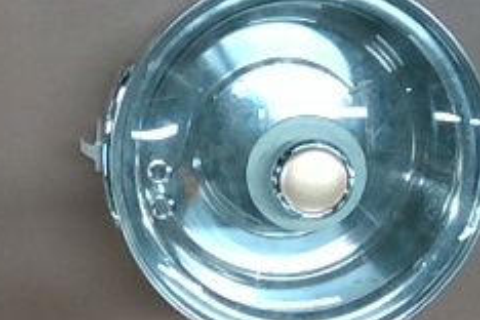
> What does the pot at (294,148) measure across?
244mm
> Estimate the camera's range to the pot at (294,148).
452mm
